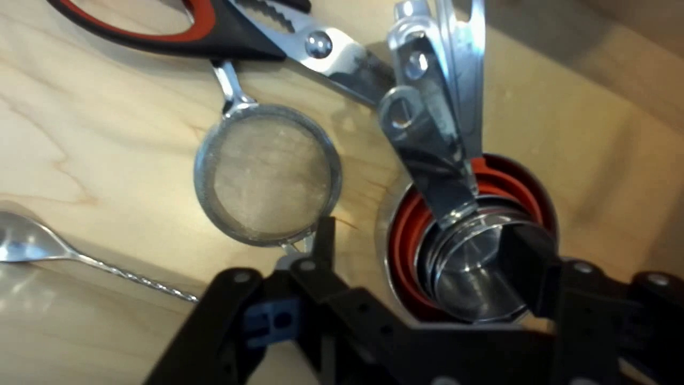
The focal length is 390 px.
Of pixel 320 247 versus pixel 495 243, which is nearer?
pixel 320 247

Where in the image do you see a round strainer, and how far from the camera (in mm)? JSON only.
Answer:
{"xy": [270, 174], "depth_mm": 215}

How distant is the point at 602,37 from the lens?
205 mm

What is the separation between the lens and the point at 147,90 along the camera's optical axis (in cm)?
20.3

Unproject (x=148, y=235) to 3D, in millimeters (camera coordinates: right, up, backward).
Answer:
(-109, -23, -218)

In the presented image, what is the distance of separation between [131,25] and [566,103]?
23.1cm

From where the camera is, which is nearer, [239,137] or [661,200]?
[239,137]

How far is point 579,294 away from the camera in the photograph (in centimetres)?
9.8

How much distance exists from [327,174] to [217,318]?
0.434 ft

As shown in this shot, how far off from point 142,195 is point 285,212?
77 millimetres

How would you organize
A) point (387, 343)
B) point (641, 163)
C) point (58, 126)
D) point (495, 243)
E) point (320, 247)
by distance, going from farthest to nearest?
point (641, 163), point (58, 126), point (495, 243), point (320, 247), point (387, 343)

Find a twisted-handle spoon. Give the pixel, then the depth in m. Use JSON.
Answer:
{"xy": [22, 237], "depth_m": 0.201}

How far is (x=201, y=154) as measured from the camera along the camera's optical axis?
208 millimetres

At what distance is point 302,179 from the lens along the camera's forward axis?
0.713 feet

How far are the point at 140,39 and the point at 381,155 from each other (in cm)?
13.0

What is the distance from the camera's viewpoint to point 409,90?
14.6 cm

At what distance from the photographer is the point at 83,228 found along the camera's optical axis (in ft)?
0.700

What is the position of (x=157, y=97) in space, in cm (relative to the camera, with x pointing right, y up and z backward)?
(-9.7, 5.1, -20.4)

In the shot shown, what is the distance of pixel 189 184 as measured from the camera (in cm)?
21.5
